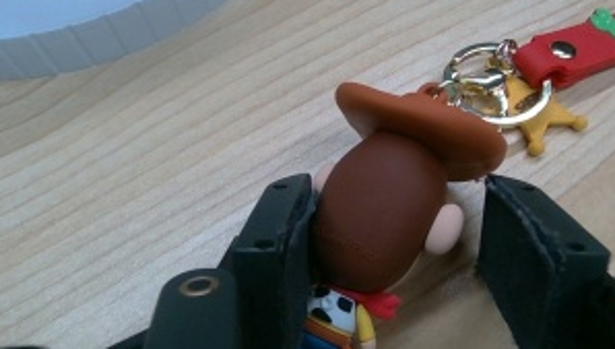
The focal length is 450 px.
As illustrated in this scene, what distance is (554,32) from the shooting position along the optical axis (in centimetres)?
12.9

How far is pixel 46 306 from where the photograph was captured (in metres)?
0.113

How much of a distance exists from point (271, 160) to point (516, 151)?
0.068 meters

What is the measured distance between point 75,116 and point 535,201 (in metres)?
0.129

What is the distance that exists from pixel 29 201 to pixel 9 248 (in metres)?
0.014

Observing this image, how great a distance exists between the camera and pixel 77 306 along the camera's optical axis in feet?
0.367

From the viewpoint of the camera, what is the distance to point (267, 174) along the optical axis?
12.4cm

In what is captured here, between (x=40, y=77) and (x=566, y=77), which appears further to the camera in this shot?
(x=40, y=77)

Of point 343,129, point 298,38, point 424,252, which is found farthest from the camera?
point 298,38

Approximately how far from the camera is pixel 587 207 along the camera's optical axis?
0.109m

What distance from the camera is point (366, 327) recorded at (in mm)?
83

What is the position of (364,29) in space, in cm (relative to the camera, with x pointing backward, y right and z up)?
(-14.8, 1.9, 4.8)

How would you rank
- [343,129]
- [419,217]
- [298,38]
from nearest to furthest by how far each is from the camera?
1. [419,217]
2. [343,129]
3. [298,38]

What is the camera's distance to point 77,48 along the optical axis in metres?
0.146

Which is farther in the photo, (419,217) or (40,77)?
(40,77)

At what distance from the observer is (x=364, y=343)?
0.286 ft

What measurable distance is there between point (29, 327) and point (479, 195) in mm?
109

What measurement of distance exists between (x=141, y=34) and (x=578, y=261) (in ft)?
0.459

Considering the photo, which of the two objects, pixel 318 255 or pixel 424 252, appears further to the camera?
pixel 424 252

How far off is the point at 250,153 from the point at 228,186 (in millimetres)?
12

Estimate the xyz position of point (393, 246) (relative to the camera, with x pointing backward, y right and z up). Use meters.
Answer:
(-0.081, 0.016, -0.013)

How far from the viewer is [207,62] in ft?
0.484

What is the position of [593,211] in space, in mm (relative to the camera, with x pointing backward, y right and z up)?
(-108, 74, -10)
